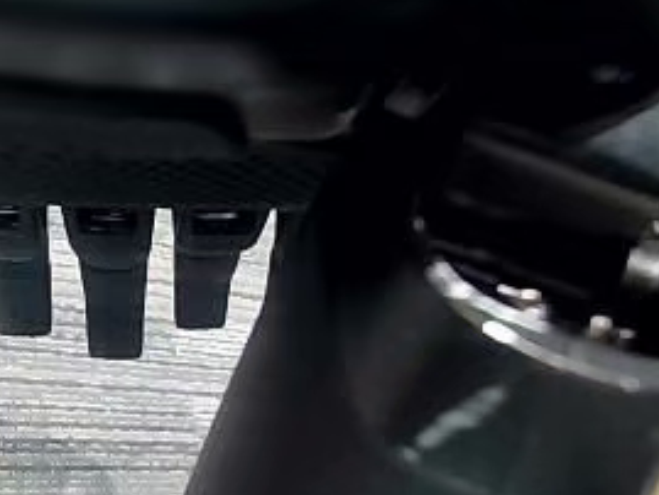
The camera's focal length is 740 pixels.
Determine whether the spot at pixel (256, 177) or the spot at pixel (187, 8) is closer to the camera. The spot at pixel (187, 8)
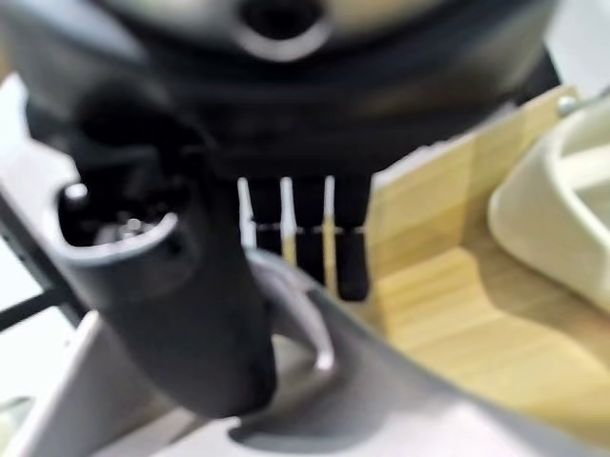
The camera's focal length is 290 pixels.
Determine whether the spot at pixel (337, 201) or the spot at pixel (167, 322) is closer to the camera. The spot at pixel (167, 322)
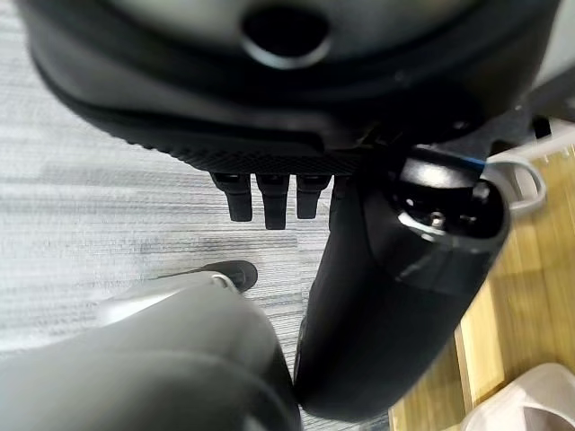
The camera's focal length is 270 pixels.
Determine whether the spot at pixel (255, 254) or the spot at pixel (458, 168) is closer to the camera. The spot at pixel (458, 168)
